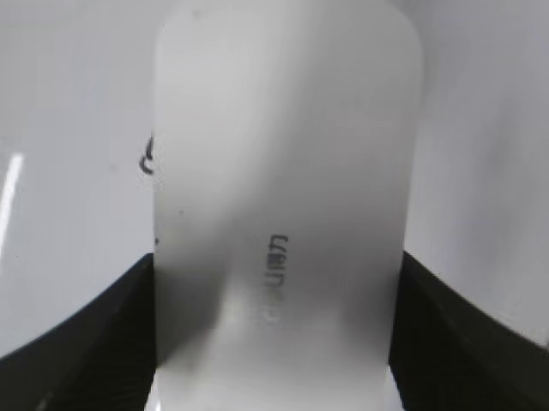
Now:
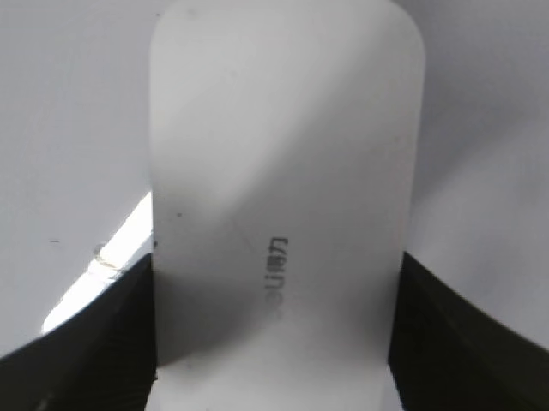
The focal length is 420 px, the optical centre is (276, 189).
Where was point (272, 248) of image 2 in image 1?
moved
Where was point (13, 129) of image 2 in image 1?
[65, 86]
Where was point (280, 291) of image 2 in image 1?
moved
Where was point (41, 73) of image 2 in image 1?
[72, 37]
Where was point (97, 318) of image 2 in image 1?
on the gripper
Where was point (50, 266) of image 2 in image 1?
[121, 184]
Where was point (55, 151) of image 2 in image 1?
[98, 92]
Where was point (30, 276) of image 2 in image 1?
[109, 197]
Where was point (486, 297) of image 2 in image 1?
[475, 88]
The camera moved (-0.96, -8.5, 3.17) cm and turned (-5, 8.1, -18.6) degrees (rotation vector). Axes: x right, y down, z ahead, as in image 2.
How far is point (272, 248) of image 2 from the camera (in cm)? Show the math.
In image 1: it moved, so can't triangulate
Depth by eye ≈ 9.8 cm
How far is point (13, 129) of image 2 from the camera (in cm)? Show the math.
In image 1: (65, 86)
Lens distortion: small
With the camera's turn undone = (65, 86) rotated by (5, -8.1, 18.6) degrees = (34, -44)
Parallax in y = -44 - 129 = -173 px
Pixels from centre = -44 - 189 = -233 px
Depth = (focal length * move down - pixels from centre * move ahead) / parallax = (420 * (-8.5) - (-233) * 3.17) / (-173) = (-3570 - (-738.61)) / (-173) = -2831.39 / (-173) = 16.4 cm
